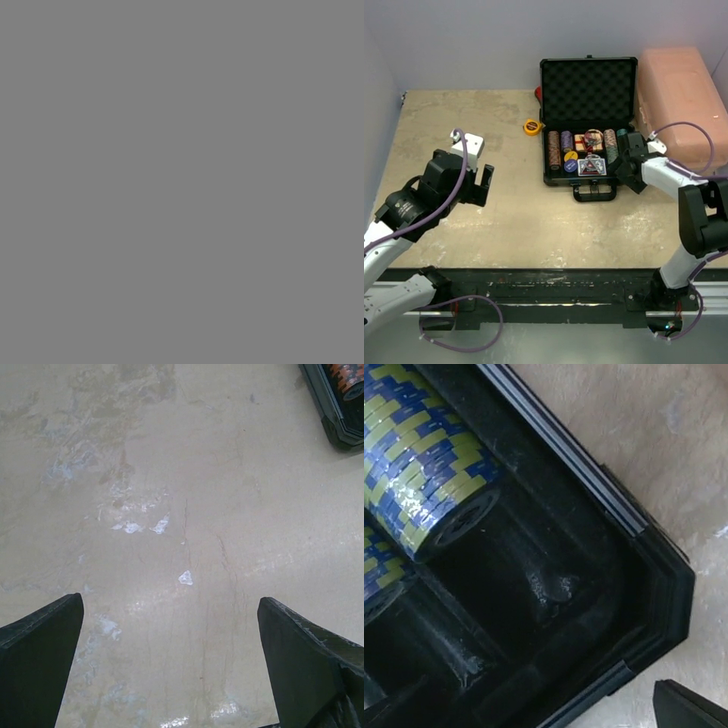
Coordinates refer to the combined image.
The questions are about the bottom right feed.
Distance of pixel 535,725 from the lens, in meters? approximately 0.125 m
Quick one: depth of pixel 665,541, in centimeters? approximately 11.0 cm
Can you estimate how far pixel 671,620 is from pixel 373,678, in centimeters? approximately 10.5 cm
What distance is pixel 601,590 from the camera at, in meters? approximately 0.125 m
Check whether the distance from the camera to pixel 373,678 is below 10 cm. no
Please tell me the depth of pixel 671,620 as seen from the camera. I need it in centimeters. approximately 11.1 cm
